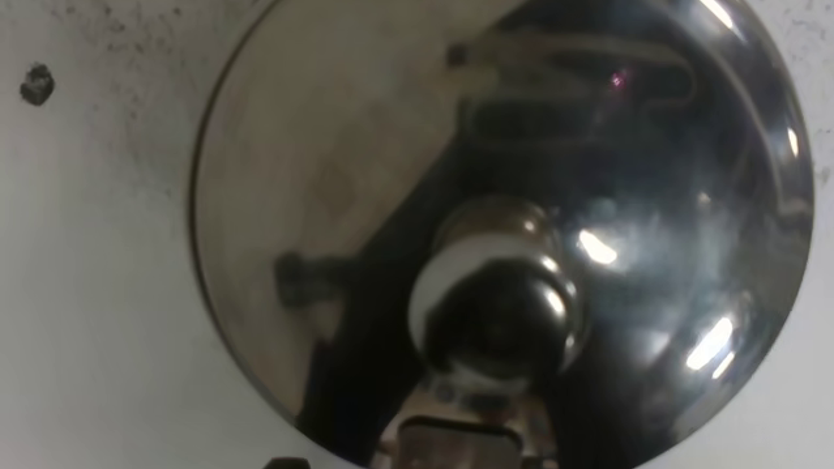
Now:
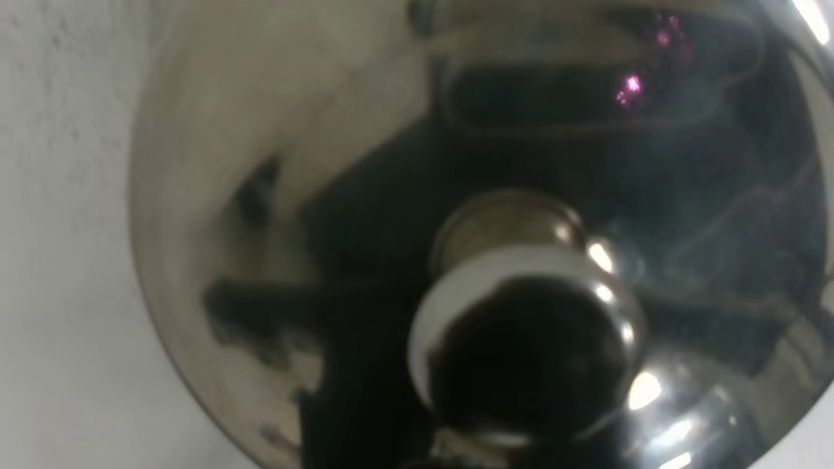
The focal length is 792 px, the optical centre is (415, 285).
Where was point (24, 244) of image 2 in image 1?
[144, 298]
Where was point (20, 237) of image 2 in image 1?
[140, 292]
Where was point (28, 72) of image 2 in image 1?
[110, 145]
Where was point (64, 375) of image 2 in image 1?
[207, 407]
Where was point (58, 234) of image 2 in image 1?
[170, 281]
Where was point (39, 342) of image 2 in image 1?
[179, 382]
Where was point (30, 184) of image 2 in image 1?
[137, 243]
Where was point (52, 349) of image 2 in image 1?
[191, 386]
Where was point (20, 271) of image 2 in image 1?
[147, 322]
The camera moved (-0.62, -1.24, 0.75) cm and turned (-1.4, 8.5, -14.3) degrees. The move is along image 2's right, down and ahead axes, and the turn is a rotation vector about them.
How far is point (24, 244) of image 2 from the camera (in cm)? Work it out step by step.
In image 1: (144, 298)
Lens distortion: small
With the camera's turn undone = (144, 298) rotated by (1.4, -8.5, 14.3) degrees = (14, 192)
Shift in y = 192 - 244 = -52 px
Pixels from centre = 192 - 285 = -93 px
Depth = (focal length * move down - pixels from centre * move ahead) / shift = (792 * (-1.24) - (-93) * 0.75) / (-52) = (-982.08 - (-69.75)) / (-52) = -912.33 / (-52) = 17.5 cm
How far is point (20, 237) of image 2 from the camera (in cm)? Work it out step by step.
In image 1: (140, 292)
Lens distortion: small
With the camera's turn undone = (140, 292) rotated by (1.4, -8.5, 14.3) degrees = (11, 185)
Shift in y = 185 - 237 = -52 px
Pixels from centre = 185 - 285 = -100 px
Depth = (focal length * move down - pixels from centre * move ahead) / shift = (792 * (-1.24) - (-100) * 0.75) / (-52) = (-982.08 - (-75)) / (-52) = -907.08 / (-52) = 17.4 cm
